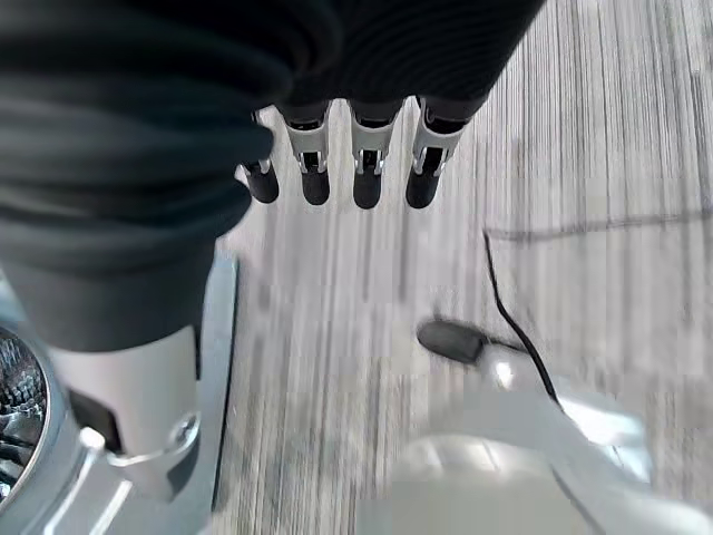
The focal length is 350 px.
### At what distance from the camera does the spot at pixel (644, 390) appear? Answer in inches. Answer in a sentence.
It's roughly 19.6in from the lens.

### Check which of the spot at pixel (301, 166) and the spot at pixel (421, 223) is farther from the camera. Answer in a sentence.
The spot at pixel (421, 223) is deeper.

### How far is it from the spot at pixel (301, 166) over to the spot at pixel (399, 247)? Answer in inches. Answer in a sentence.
It's about 18.6in.

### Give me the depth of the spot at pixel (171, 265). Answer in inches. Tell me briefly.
Close to 2.6in.

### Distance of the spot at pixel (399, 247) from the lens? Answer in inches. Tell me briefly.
Estimated at 24.4in.

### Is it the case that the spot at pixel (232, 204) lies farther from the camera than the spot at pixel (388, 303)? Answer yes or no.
No

